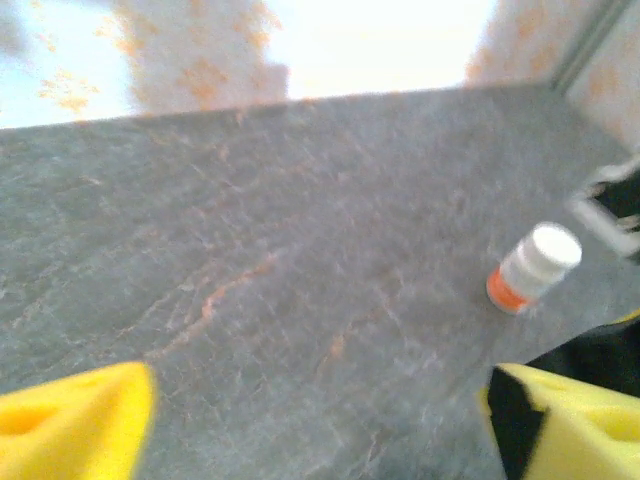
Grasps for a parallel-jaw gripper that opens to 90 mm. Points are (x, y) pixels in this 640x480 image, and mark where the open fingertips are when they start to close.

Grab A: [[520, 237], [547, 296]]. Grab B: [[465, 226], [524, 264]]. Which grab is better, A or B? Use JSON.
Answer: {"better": "A", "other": "finger_hits_object"}

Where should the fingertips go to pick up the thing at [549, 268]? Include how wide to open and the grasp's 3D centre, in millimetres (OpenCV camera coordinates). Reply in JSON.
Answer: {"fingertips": [[505, 240], [568, 291]], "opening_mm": 65, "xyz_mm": [194, 21, 344]}

